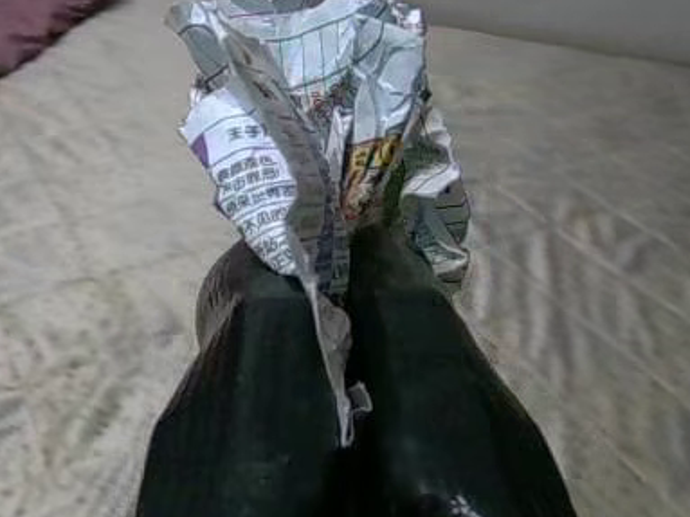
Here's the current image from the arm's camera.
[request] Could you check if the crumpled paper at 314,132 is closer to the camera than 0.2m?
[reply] Yes
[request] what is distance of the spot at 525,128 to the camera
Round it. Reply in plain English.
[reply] The spot at 525,128 sits 0.98m from the camera.
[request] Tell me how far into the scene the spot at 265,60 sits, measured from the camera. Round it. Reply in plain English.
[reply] From where the picture was taken, the spot at 265,60 is about 0.09m away.
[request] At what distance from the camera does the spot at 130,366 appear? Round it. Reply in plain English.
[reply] The depth of the spot at 130,366 is 0.59m.
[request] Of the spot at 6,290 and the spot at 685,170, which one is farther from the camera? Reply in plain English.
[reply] Of the pair the spot at 685,170 and the spot at 6,290, the one farther out is the spot at 685,170.
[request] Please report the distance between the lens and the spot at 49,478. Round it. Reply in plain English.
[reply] The z-distance from the camera to the spot at 49,478 is 0.50m.
